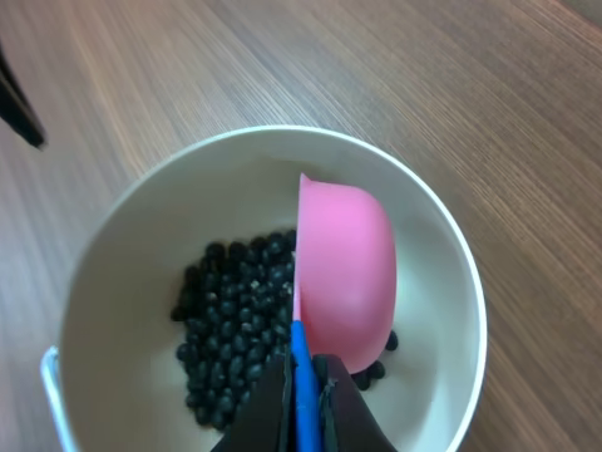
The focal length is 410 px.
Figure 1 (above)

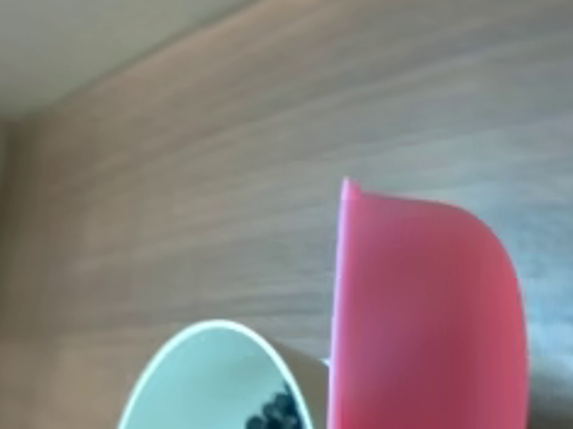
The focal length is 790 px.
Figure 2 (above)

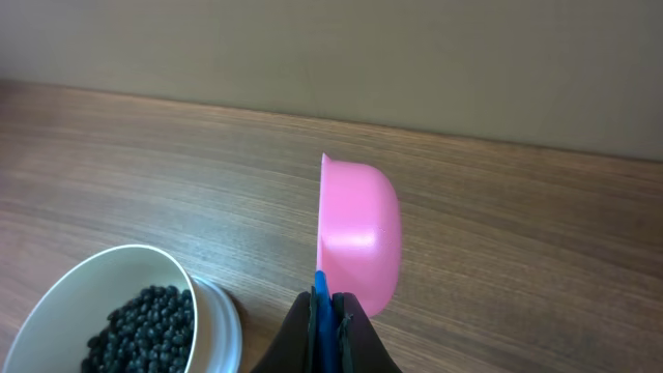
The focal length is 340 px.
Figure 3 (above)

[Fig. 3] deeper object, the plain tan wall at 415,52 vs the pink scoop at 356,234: The plain tan wall
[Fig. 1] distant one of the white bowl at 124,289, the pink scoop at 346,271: The white bowl
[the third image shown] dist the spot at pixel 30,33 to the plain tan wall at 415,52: 61cm
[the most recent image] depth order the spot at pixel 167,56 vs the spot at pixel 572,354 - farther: The spot at pixel 167,56
